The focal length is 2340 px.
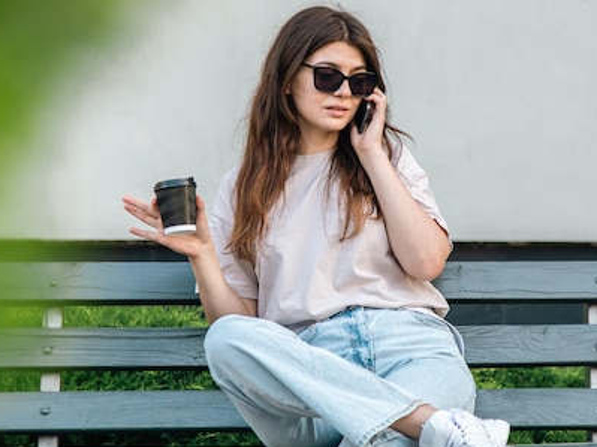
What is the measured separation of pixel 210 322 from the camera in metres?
5.43

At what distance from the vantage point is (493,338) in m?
5.63

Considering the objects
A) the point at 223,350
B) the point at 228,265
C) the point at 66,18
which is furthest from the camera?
the point at 228,265

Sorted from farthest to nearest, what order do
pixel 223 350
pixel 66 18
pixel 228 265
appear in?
pixel 228 265
pixel 223 350
pixel 66 18

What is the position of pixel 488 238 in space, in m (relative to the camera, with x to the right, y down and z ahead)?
(0.94, 0.07, 11.64)

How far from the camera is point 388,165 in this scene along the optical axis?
522 cm

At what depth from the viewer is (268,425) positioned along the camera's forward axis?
15.4 ft

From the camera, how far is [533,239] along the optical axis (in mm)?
11662

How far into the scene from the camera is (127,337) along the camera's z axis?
5620mm

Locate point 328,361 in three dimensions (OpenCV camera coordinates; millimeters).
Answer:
(58, 266, 4527)

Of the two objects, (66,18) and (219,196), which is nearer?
(66,18)

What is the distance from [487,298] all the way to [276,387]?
1282 mm

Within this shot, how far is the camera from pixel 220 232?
553 centimetres

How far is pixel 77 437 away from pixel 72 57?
553 cm

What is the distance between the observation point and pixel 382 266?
528 cm

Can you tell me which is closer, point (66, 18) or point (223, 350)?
point (66, 18)

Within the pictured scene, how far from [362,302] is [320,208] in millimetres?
311

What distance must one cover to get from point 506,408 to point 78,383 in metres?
1.49

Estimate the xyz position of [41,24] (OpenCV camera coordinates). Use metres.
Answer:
(-0.09, -0.07, 0.79)

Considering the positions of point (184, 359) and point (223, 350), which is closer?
point (223, 350)

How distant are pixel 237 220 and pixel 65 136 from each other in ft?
15.1

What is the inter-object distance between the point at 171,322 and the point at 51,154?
5.73 m

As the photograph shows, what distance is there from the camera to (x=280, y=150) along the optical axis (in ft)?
18.2
